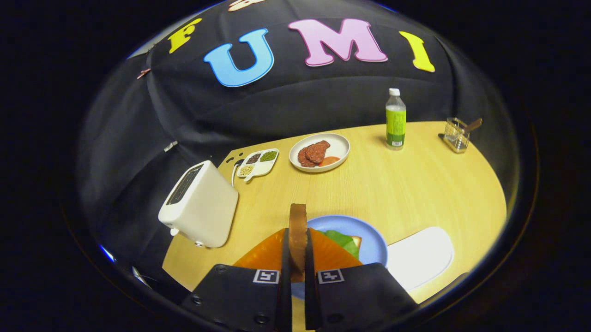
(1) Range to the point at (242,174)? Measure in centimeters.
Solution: 51.4
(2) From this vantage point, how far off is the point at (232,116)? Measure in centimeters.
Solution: 65.8
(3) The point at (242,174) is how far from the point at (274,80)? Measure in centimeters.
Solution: 45.3
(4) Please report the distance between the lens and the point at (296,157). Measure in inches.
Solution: 19.8
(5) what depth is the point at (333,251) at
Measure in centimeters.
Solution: 9.8
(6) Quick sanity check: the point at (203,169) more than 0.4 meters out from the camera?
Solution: No.
